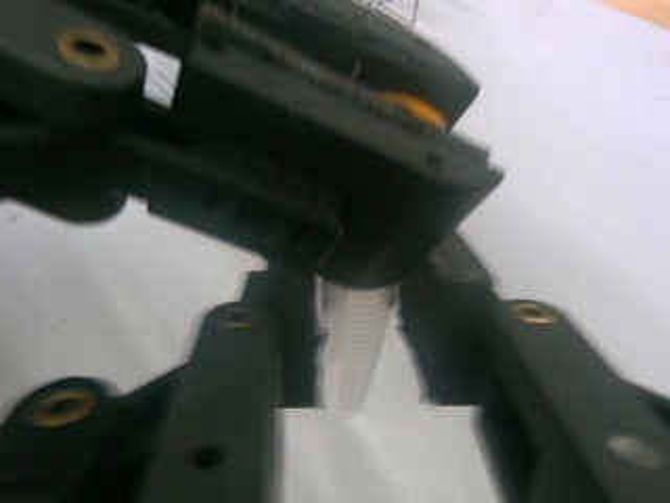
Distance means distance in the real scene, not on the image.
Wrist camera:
What's the spatial distance between the spot at pixel [488, 118] and the spot at pixel [648, 227]? A rough figure will do. -> 10 centimetres
At what distance from the camera does the spot at pixel [488, 254] appear? A rough figure will do. -> 21 centimetres
Kindly provide the distance between the spot at pixel [599, 286] and the spot at pixel [88, 279]. A rough figure will do. -> 23 centimetres
How far does the spot at pixel [612, 82] lie from the point of view of this shot? A rough figure will do. -> 28 centimetres
I want the one farther from the camera, the spot at pixel [648, 227] or the spot at pixel [122, 80]. -> The spot at pixel [648, 227]
Determine whether the spot at pixel [88, 279] or the spot at pixel [488, 118] is closer to the camera. -> The spot at pixel [88, 279]
distance camera the spot at pixel [599, 286]
A rough figure will do. -> 20 centimetres
